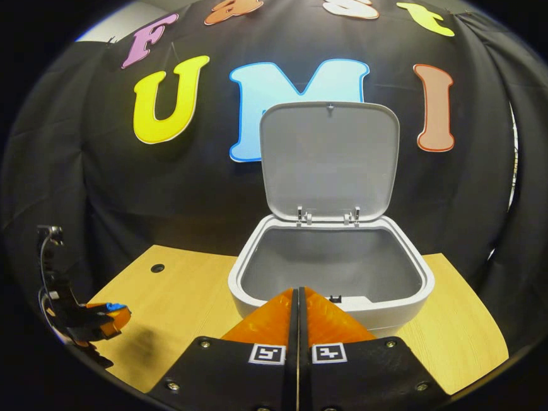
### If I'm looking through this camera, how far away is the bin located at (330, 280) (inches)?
about 14.9 inches

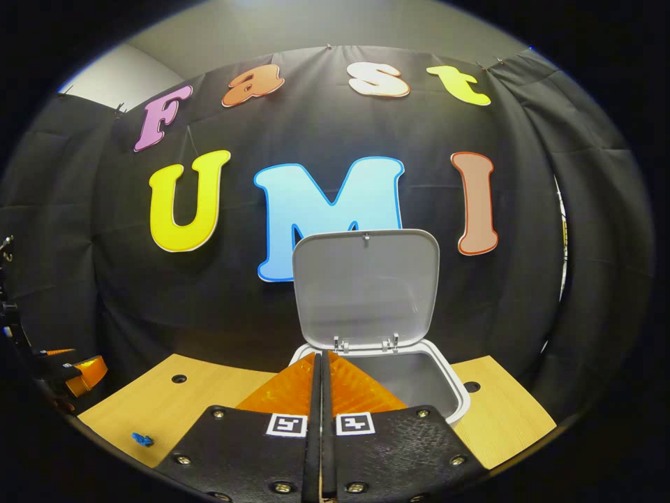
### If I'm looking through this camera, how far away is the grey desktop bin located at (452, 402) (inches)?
about 6.7 inches

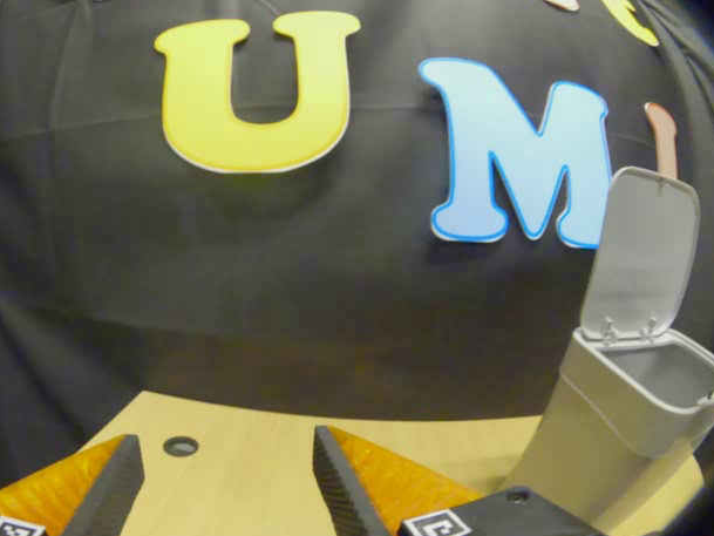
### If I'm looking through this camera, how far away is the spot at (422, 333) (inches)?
about 23.6 inches

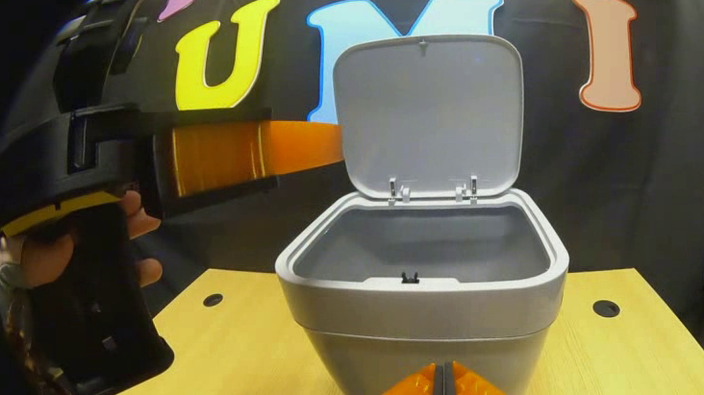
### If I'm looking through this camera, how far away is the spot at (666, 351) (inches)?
about 10.1 inches

